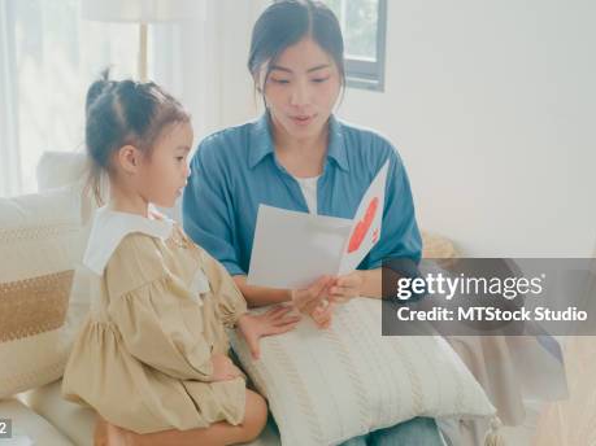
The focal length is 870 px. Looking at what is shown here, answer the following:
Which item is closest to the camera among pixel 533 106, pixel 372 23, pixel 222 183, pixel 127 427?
pixel 127 427

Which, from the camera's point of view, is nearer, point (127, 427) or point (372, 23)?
point (127, 427)

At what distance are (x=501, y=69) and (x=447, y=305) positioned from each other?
0.74 m

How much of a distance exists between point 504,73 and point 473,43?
15cm

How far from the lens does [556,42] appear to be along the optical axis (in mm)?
2389

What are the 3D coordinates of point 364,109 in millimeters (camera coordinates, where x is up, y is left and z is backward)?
(404, -235, -3083)

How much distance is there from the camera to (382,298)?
5.59ft

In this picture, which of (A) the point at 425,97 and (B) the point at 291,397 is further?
(A) the point at 425,97

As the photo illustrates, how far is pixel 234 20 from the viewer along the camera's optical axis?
3.45 m

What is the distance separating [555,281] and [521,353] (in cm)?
36

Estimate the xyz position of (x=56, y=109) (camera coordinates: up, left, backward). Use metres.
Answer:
(0.38, 0.81, -2.94)

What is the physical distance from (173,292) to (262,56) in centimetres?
49

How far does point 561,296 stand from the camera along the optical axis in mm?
2536

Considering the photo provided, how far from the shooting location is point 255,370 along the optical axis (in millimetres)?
1534

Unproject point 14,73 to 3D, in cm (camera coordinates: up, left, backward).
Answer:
(48, 91, -280)

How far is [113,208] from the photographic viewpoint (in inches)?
57.8

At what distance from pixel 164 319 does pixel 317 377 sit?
282 millimetres

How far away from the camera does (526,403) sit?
2.67 m

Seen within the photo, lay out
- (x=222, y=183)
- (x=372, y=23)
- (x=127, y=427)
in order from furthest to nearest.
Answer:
(x=372, y=23)
(x=222, y=183)
(x=127, y=427)

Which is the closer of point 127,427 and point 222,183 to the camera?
point 127,427

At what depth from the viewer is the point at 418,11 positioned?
9.20ft

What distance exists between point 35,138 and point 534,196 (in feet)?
5.35

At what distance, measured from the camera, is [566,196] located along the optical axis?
7.97ft
